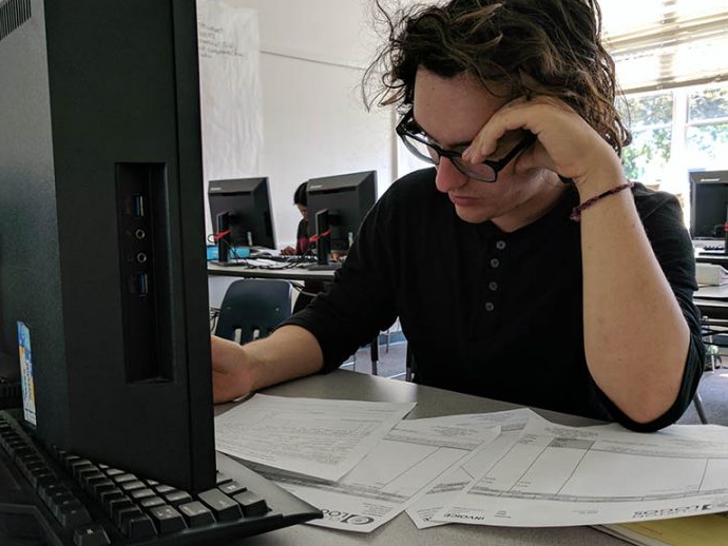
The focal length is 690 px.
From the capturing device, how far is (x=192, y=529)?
0.44 metres

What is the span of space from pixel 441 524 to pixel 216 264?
3.20m

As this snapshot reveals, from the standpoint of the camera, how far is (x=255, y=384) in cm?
96

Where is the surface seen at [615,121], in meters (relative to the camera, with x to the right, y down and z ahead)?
(0.37, -0.22, 1.03)

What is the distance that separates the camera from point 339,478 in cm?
61

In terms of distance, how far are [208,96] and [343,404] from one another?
3770mm

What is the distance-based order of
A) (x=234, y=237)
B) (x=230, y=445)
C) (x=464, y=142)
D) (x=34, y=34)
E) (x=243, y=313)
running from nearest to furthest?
(x=34, y=34)
(x=230, y=445)
(x=464, y=142)
(x=243, y=313)
(x=234, y=237)

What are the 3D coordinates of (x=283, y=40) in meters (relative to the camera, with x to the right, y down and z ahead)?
(-0.54, -1.55, 4.69)

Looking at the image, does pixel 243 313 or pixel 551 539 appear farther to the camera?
pixel 243 313

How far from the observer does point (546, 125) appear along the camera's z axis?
0.83m

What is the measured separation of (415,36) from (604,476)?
67cm

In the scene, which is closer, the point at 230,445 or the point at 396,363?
the point at 230,445

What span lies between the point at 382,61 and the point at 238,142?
136 inches

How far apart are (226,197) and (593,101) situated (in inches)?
123

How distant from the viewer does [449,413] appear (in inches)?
32.7

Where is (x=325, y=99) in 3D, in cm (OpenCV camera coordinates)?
(-27, -122, 495)

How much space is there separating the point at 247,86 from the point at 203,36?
406 mm

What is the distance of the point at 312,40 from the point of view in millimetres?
4861

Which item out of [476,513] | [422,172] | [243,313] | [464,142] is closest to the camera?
[476,513]

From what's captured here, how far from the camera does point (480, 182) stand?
99cm

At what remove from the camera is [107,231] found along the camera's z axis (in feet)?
1.44

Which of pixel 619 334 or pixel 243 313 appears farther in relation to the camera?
pixel 243 313

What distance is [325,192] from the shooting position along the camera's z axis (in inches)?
137
